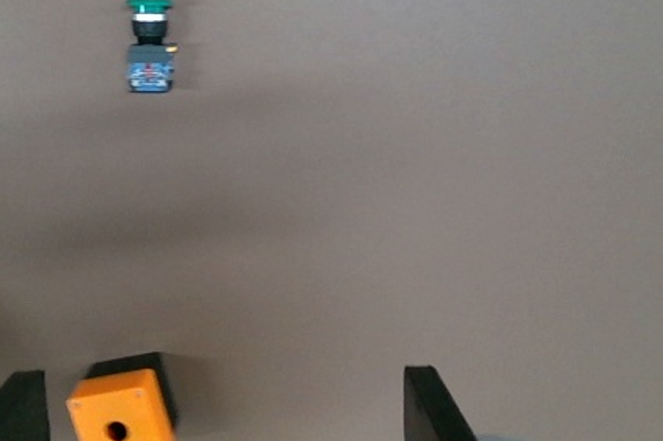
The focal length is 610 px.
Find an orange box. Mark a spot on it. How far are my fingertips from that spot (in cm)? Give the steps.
Where the fingertips would meet: pixel (226, 379), depth ≈ 16.4 cm
Orange box: pixel (121, 419), depth ≈ 54.0 cm
Ahead = object depth - fingertip depth = 54.0 - 16.4 = 37.6 cm
Right of the fingertips ≈ -11.8 cm
Down from the fingertips ≈ 17.4 cm
Total distance = sqrt(ahead^2 + right^2 + down^2) = sqrt(37.6^2 + (-11.8)^2 + 17.4^2) = 43.1 cm
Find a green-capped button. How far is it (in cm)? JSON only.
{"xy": [150, 46], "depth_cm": 50.9}
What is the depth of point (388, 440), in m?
0.597
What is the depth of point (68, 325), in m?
0.594
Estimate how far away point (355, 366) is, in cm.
58.3
